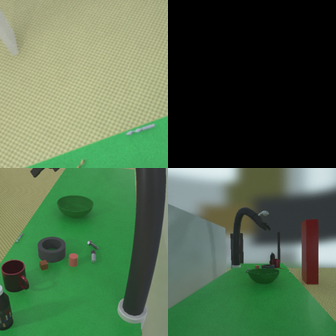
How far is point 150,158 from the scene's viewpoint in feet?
1.42

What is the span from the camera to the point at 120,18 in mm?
1749

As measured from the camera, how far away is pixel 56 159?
1.552ft

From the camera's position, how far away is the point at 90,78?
147.8 cm

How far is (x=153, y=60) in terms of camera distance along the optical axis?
1466 millimetres

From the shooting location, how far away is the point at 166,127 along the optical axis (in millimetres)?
467

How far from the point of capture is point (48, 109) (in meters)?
1.40

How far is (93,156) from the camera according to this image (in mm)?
460

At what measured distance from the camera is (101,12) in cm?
182.1
